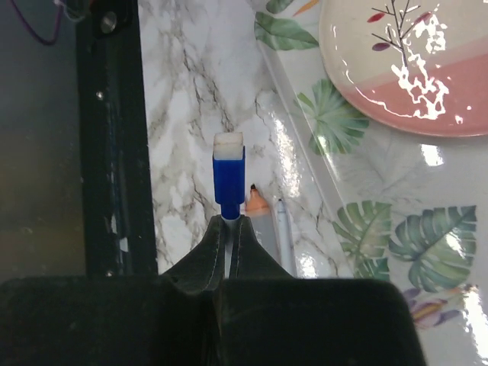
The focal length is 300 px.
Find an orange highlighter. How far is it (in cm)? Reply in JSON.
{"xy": [258, 211], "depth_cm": 27.7}
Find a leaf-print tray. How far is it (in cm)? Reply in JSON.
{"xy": [406, 194], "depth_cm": 23.0}
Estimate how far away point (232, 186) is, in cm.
12.6
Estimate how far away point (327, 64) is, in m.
0.255
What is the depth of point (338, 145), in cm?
25.7
